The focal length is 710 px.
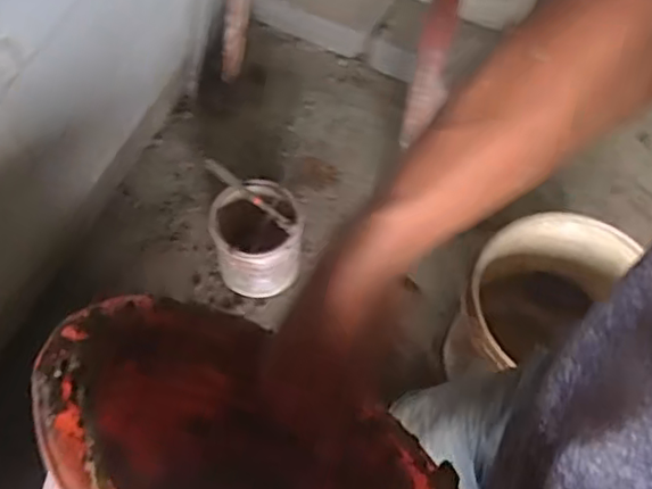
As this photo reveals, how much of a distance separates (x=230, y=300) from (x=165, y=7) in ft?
2.205

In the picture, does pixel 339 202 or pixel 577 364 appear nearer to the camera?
pixel 577 364

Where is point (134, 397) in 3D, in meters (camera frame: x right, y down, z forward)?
(-0.140, 0.112, 0.511)

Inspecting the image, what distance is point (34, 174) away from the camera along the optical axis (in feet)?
4.793

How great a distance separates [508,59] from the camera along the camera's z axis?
14.71 inches

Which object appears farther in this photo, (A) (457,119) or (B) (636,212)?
(B) (636,212)

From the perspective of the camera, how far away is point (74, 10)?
142.3 centimetres

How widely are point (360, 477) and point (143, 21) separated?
4.243 ft

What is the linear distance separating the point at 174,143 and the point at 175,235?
241 mm

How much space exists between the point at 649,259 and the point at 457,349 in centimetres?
108.1

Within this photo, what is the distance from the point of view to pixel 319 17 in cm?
175.5

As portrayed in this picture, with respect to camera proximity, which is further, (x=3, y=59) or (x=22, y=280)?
(x=22, y=280)

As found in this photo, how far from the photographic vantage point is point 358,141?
1.743 metres

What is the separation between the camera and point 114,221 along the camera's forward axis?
1599mm

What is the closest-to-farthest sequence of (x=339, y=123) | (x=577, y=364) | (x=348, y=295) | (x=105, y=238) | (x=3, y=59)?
(x=577, y=364) → (x=348, y=295) → (x=3, y=59) → (x=105, y=238) → (x=339, y=123)

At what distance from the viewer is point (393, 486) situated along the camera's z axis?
0.502m

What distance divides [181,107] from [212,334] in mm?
1250

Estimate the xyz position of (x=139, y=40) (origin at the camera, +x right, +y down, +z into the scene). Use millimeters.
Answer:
(-420, -460, 1562)

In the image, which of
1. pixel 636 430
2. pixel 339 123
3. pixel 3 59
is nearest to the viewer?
pixel 636 430

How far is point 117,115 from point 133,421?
120.2cm

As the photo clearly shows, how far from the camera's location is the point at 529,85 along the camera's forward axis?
0.374 metres

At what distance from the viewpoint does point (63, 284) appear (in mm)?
1511

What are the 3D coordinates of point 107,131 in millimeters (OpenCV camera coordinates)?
(-495, -257, 1570)
